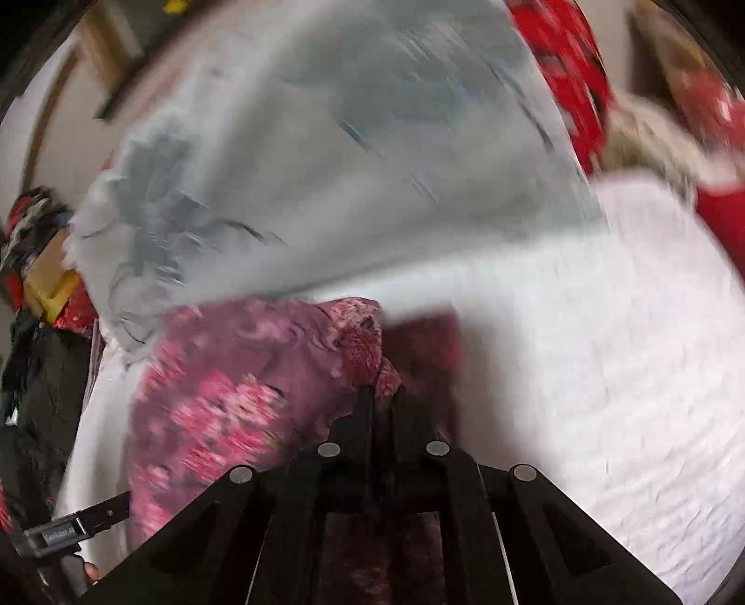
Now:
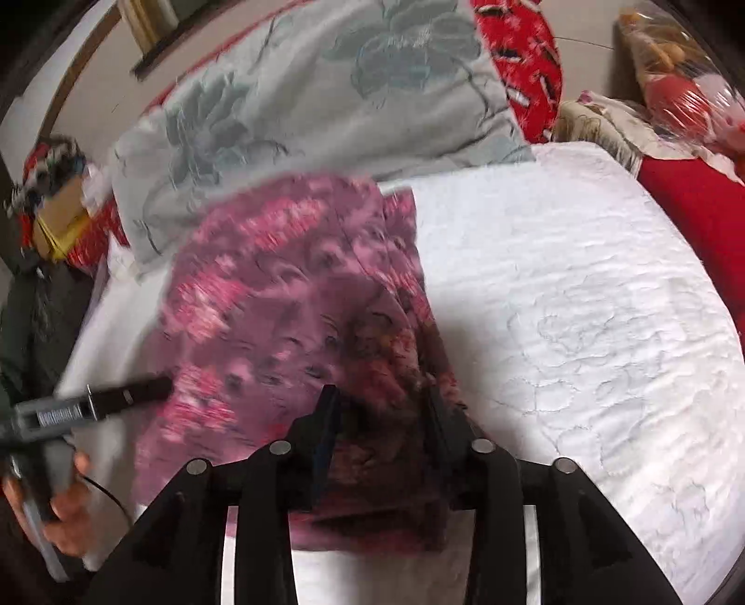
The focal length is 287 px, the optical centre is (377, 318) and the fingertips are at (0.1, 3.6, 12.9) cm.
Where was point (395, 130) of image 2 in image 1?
[415, 189]
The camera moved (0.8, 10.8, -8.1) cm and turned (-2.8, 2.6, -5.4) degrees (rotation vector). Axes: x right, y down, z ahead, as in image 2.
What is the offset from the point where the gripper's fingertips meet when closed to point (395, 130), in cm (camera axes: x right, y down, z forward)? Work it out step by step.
Same point in image 1: (415, 189)
Lens distortion: too large to triangulate
Estimated depth ≈ 25.6 cm
Right of the camera ≈ 1.9 cm
Down from the camera ≈ -20.1 cm
Offset = (right, down, depth) - fingertips = (1.9, -20.1, 25.6) - (0.1, 3.6, 12.9) = (1.8, -23.7, 12.7) cm
Would the fingertips close on that exact spot? no
